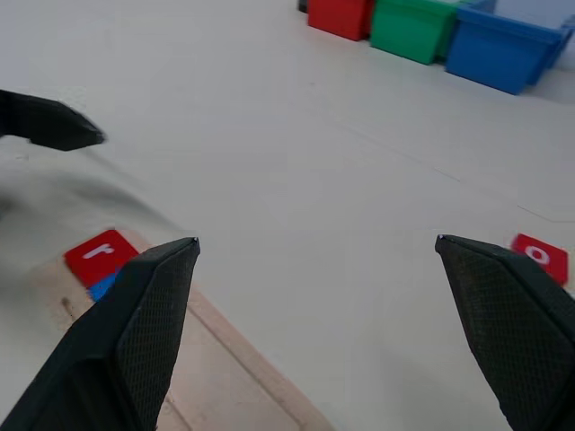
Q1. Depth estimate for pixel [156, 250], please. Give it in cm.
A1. 8.7 cm

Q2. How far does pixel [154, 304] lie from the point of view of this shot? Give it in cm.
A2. 7.0 cm

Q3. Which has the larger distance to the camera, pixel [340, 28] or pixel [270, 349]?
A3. pixel [340, 28]

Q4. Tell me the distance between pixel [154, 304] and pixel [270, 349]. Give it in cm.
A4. 12.0 cm

